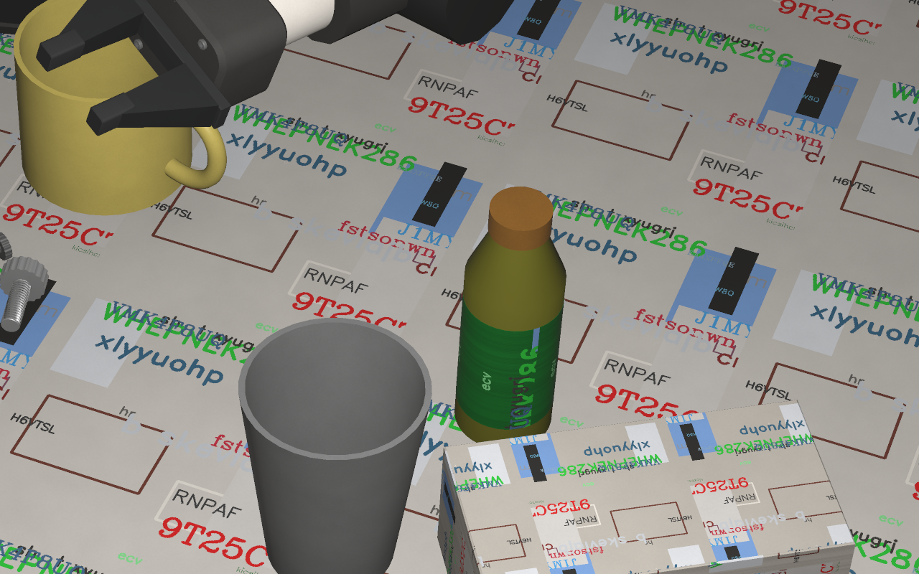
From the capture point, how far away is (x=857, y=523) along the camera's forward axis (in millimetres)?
1469

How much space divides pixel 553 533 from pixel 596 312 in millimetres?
219

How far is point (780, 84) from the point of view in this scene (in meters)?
1.695

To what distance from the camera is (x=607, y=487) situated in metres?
1.389

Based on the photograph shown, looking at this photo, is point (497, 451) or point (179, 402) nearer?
point (497, 451)

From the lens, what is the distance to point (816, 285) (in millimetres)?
1583

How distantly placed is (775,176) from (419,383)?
0.341 meters

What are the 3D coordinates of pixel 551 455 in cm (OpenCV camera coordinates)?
(4.3, 7.8, 140.1)

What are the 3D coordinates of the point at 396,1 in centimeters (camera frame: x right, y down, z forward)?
(-2.9, -13.3, 140.6)

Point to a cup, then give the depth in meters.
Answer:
(333, 412), 1.427 meters

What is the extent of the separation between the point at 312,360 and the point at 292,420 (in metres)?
0.034

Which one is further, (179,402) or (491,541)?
(179,402)

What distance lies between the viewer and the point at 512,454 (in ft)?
4.593

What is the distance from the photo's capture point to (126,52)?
162.8 centimetres

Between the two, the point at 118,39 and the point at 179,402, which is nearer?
the point at 118,39

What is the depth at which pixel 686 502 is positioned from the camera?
4.542ft

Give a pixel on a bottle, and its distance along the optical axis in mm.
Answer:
[510,321], 1427 mm

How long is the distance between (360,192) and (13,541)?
0.971 feet

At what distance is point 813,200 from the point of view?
5.345 feet
